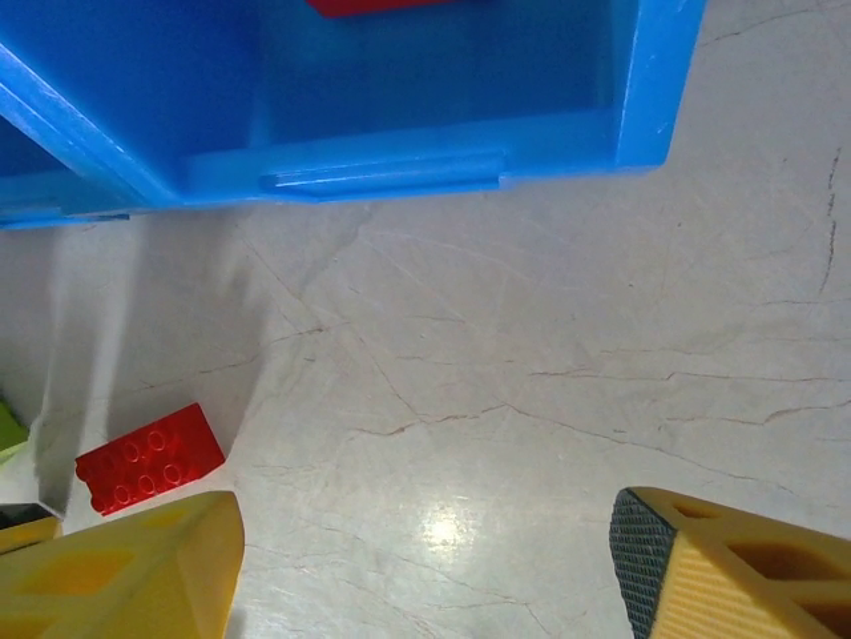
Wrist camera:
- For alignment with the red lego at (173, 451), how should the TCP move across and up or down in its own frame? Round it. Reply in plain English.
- The in-plane displacement from the gripper axis to the red lego at (173, 451) amounts to 11 cm to the left and 8 cm down.
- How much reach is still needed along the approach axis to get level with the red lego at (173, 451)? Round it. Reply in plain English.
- The fingertips would come level with the red lego at (173, 451) after a forward move of 11 cm.
